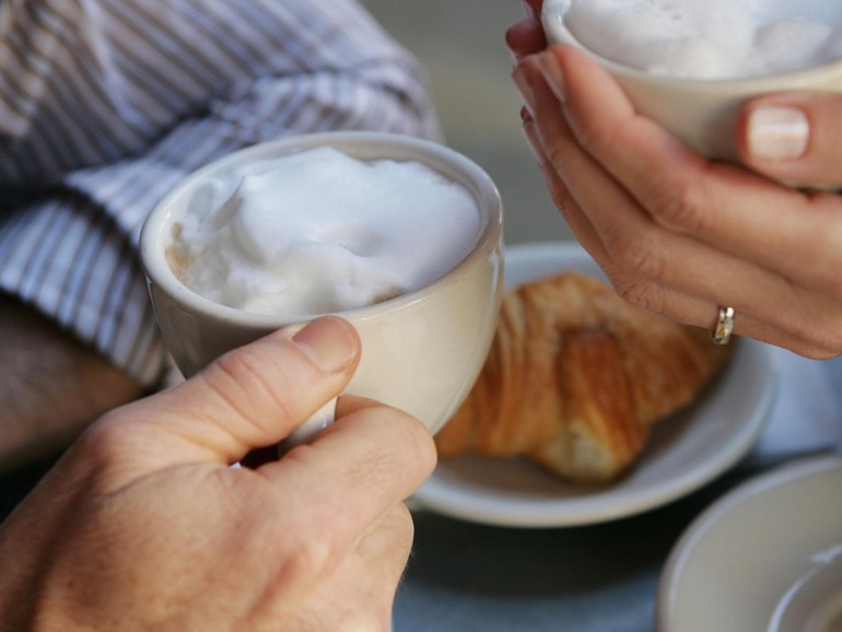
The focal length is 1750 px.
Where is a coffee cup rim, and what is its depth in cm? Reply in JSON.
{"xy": [355, 149], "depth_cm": 50.9}
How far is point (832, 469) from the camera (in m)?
0.584
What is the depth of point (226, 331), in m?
0.453
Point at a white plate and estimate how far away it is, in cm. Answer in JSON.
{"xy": [653, 470], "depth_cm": 61.3}
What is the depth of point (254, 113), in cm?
71.0
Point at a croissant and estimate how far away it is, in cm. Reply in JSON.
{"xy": [580, 381], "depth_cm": 63.9}
